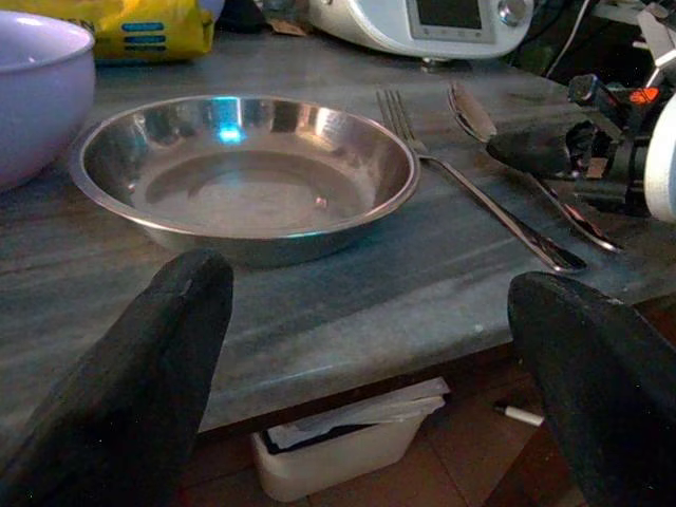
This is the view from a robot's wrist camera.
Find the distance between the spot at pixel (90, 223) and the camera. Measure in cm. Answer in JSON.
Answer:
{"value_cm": 18.7}
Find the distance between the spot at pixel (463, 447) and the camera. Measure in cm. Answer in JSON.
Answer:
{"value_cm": 88.6}
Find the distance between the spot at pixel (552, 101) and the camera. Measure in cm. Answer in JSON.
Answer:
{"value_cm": 45.6}
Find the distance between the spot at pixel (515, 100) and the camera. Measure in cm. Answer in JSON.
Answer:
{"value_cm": 44.2}
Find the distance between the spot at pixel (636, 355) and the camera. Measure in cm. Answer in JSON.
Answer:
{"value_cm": 6.2}
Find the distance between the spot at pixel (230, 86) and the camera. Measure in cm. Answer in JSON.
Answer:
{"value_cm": 37.0}
